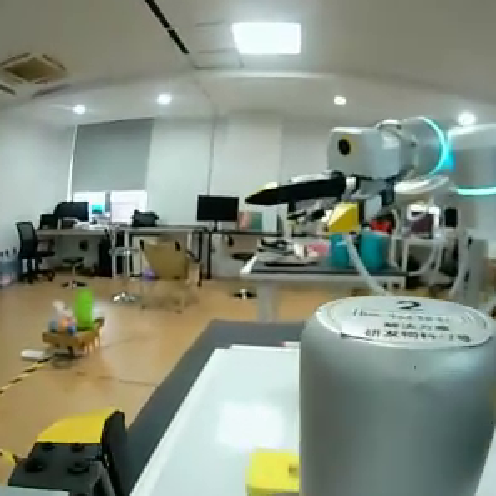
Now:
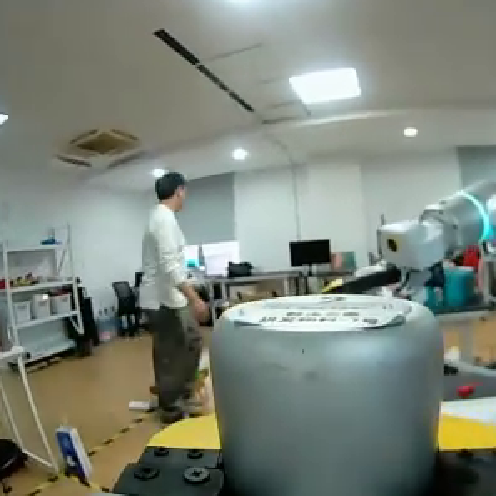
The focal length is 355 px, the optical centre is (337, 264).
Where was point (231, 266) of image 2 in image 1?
[136, 215]
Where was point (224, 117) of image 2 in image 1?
[158, 57]
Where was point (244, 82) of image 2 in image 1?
[186, 22]
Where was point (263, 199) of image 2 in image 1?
[178, 149]
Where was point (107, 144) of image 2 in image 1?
[35, 71]
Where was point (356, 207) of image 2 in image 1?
[271, 169]
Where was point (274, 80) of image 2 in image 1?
[217, 25]
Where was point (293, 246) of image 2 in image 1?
[201, 200]
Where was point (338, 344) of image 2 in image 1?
moved
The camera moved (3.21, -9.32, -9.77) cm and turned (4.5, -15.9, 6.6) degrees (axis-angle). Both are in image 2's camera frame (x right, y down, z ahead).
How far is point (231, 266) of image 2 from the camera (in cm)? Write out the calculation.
Same point in image 1: (136, 215)
Lens distortion: too large to triangulate
Depth ≈ 527.9 cm
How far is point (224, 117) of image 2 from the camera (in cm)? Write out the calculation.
Same point in image 1: (158, 57)
Lens distortion: too large to triangulate
Depth ≈ 353.2 cm
